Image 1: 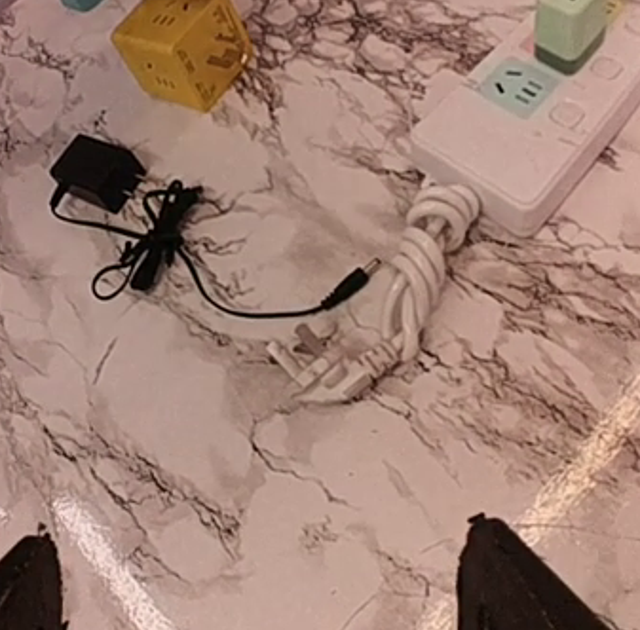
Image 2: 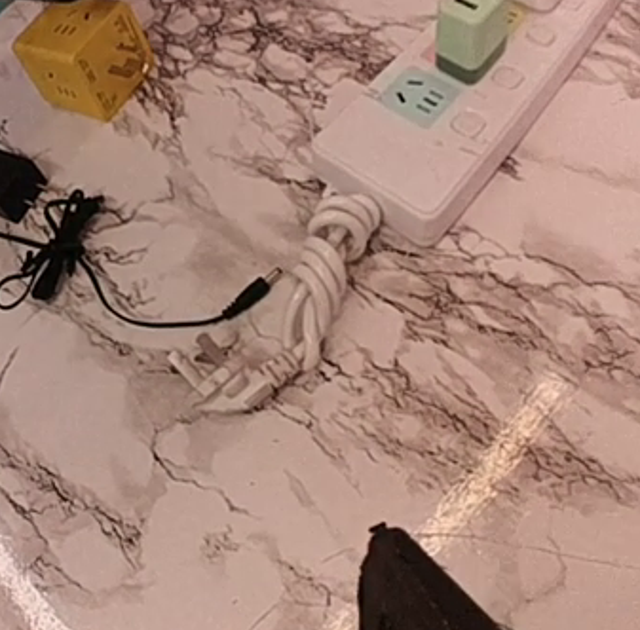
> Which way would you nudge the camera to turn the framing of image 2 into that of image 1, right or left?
Left
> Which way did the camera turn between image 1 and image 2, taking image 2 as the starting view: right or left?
Left
